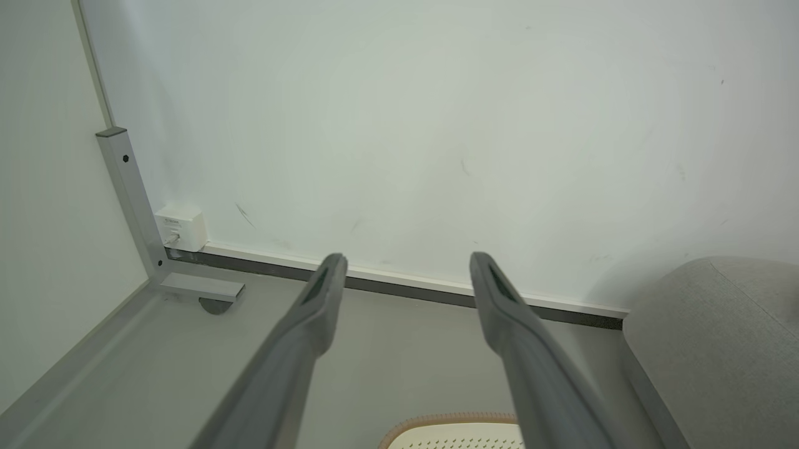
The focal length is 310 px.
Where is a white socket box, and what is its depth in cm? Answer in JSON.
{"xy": [181, 229], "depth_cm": 64.6}
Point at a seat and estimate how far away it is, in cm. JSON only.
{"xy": [718, 349], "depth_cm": 42.8}
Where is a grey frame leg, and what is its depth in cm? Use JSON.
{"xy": [134, 199], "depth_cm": 49.8}
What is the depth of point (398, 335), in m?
0.641
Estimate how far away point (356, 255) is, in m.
0.704
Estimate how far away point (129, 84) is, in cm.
53.9
